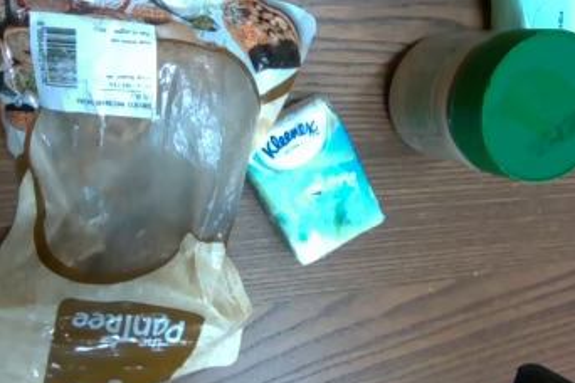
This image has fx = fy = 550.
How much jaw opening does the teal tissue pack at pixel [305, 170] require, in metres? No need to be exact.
0.05 metres
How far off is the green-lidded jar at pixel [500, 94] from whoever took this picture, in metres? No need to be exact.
0.23 metres
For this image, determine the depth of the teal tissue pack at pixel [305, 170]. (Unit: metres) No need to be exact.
0.27 metres
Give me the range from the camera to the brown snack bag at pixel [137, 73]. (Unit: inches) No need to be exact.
9 inches
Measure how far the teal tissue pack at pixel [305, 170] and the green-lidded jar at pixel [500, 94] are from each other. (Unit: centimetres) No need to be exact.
9 centimetres
